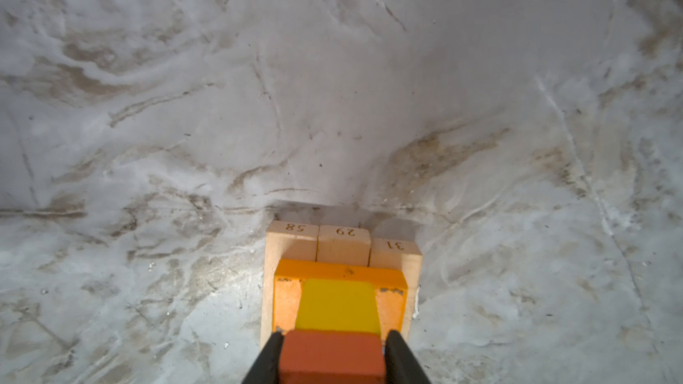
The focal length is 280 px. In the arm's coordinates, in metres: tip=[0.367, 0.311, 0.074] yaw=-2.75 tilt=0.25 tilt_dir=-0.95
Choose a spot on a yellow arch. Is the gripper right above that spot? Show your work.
Yellow arch: pixel (338, 305)
Where the gripper would land: (332, 348)
Gap right in the picture: about 0.002 m
Gap up in the picture: about 0.009 m
Picture right, in the arm's axes = (cos(yaw), sin(yaw)) = (cos(-2.75), sin(-2.75)) = (-0.924, -0.382)
Picture up, in the arm's axes = (-sin(yaw), cos(yaw)) = (0.382, -0.924)
Move = gap right * picture right + gap up * picture up = 0.002 * (-0.924, -0.382) + 0.009 * (0.382, -0.924) = (0.002, -0.009) m
New position = tip + move = (0.367, 0.311) + (0.002, -0.009) = (0.369, 0.302) m
Distance to move = sqrt(0.002^2 + (-0.009)^2) = 0.009 m
Lined up (within 0.02 m)? 0.009 < 0.02, so yes
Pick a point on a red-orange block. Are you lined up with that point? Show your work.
Red-orange block: pixel (331, 354)
Where the gripper would land: (332, 348)
Gap right in the picture: about 0.000 m
Gap up in the picture: about 0.009 m (measured in the arm's xy plane; from this camera angle, the point appears below the landing spot)
Picture right, in the arm's axes = (cos(yaw), sin(yaw)) = (cos(-2.75), sin(-2.75)) = (-0.924, -0.382)
Picture up, in the arm's axes = (-sin(yaw), cos(yaw)) = (0.382, -0.924)
Move = gap right * picture right + gap up * picture up = 0.000 * (-0.924, -0.382) + 0.009 * (0.382, -0.924) = (0.003, -0.008) m
New position = tip + move = (0.367, 0.311) + (0.003, -0.008) = (0.370, 0.303) m
Distance to move = sqrt(0.003^2 + (-0.008)^2) = 0.009 m
Lined up (within 0.02 m)? 0.009 < 0.02, so yes
